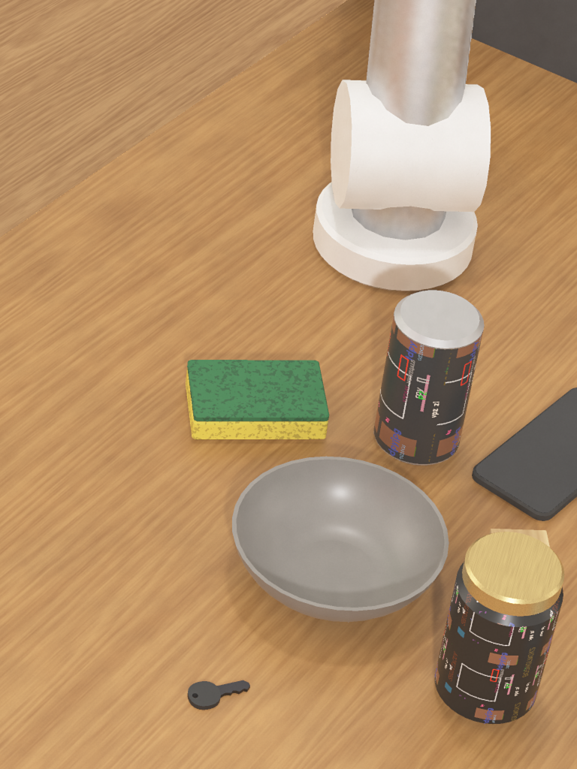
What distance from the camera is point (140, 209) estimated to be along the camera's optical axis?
1.76 m

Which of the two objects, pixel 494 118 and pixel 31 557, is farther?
pixel 494 118

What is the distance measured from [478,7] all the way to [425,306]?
606mm

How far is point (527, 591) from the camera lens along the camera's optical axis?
129.4 centimetres

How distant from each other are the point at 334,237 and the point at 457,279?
0.11 meters

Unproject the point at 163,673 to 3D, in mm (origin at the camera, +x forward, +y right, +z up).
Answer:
(1371, -83, -192)

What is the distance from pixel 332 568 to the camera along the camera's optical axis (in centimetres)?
145.5

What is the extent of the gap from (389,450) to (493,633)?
27.3 centimetres

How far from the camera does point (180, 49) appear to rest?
341.3 centimetres

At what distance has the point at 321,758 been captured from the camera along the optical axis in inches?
52.35

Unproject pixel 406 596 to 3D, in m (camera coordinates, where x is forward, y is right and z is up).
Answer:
(1.386, 0.079, -0.143)

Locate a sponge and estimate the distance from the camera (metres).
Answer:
[256,399], 1.552 metres

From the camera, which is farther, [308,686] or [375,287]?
[375,287]

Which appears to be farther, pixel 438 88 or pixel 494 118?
pixel 494 118

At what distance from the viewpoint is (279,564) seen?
1452 mm

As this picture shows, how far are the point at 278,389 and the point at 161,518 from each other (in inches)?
5.89

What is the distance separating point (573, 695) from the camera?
1.39m

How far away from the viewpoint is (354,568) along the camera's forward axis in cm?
145.7

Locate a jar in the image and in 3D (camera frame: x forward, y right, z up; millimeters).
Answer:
(499, 627), at (1300, 133, -153)
